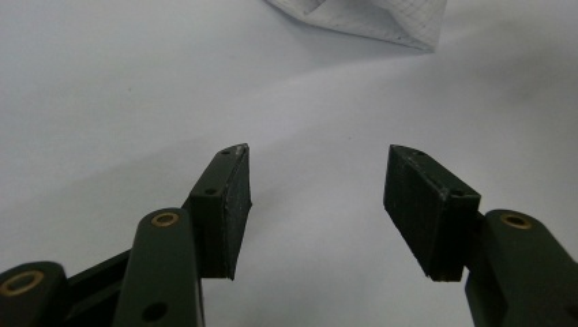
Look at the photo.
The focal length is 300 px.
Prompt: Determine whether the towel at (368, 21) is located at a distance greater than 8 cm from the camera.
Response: Yes.

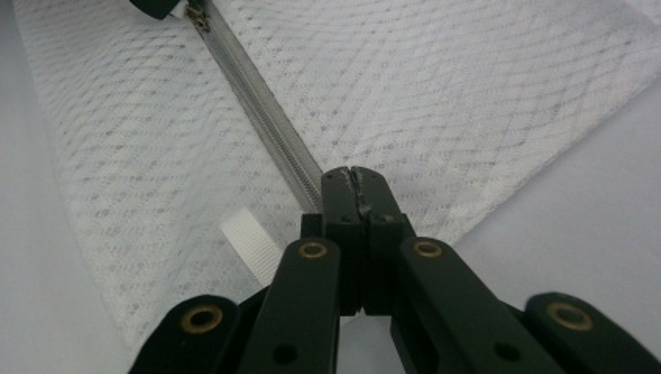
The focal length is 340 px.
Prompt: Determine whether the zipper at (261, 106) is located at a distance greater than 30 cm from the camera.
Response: No.

